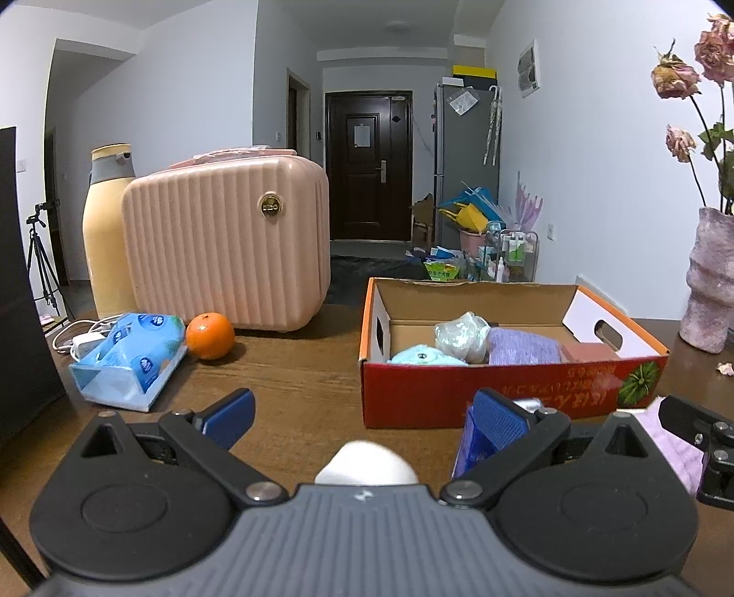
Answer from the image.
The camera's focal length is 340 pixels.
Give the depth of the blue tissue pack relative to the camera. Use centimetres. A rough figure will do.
Approximately 29 cm.
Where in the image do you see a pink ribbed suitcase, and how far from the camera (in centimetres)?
[225, 239], 40 cm
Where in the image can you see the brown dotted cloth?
I can't find the brown dotted cloth in this picture.
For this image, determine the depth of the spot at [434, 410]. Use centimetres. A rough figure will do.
Maybe 28 cm.
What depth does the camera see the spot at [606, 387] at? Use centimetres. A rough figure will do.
Maybe 27 cm.
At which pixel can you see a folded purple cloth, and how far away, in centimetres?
[523, 347], 34 cm
